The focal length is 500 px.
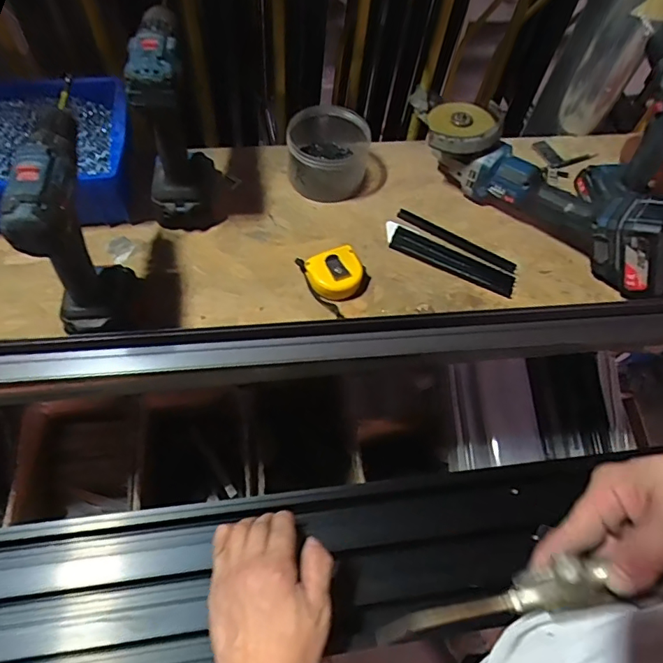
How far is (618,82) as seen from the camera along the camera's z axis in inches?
29.69

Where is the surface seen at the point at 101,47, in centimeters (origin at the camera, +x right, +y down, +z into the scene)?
(-38.0, -47.1, 80.6)

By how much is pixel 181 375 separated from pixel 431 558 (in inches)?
13.00

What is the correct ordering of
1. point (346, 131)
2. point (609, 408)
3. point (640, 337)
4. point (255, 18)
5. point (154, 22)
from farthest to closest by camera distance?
point (609, 408), point (255, 18), point (346, 131), point (640, 337), point (154, 22)

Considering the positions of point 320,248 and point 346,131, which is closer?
point 320,248

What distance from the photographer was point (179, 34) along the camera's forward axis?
2.710 ft

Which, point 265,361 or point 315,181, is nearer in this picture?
point 265,361

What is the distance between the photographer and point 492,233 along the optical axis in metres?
0.71

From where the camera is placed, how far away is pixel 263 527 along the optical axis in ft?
1.46

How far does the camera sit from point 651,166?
2.172 ft

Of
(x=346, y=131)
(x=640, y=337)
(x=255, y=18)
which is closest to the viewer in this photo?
(x=640, y=337)

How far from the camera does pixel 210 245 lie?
2.169ft

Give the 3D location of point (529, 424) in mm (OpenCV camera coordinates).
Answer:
(405, 190, 1024)

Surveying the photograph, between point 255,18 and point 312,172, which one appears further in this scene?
point 255,18

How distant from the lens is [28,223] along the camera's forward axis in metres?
0.39

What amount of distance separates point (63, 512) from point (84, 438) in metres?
0.15

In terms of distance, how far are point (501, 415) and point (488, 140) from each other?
0.57 metres

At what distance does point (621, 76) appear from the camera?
745 mm

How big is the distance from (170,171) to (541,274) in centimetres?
50.5

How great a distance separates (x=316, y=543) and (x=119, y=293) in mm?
344

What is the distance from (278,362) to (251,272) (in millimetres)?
130

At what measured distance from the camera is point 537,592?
1.182 feet

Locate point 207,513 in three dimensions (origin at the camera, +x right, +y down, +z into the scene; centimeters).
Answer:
(-11.8, 17.3, 47.3)
